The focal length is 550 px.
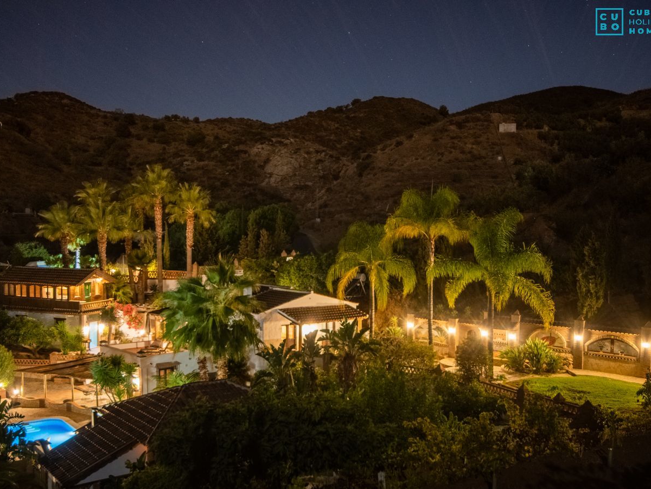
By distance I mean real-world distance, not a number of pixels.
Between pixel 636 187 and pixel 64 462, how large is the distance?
40622 millimetres

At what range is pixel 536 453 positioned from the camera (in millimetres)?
11952

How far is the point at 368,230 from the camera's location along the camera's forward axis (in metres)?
26.8

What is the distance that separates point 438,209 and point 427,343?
826 centimetres

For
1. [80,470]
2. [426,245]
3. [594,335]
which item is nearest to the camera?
[80,470]

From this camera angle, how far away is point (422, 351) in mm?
23135

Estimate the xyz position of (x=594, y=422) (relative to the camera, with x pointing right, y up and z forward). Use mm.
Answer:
(6579, -4353, 13527)

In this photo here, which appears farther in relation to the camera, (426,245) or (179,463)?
(426,245)

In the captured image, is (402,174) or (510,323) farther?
(402,174)

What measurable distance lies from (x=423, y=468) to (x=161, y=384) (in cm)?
1503

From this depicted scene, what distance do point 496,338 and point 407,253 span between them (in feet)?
33.5

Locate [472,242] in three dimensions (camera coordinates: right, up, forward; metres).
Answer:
(6.28, 0.10, 23.56)

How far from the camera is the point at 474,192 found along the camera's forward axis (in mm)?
57375

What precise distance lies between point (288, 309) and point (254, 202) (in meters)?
46.6

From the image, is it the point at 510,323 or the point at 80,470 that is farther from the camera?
the point at 510,323

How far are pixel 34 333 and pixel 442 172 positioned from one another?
46.6 metres

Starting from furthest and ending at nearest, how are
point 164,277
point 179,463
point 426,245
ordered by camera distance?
point 164,277, point 426,245, point 179,463

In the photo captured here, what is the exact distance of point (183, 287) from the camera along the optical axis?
19435 mm

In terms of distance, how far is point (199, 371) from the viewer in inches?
922

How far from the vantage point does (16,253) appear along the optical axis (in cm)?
4444

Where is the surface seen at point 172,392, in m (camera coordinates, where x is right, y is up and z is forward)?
(-4.69, -4.53, 16.89)

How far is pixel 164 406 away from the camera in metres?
16.2

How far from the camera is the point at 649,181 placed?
40297 mm
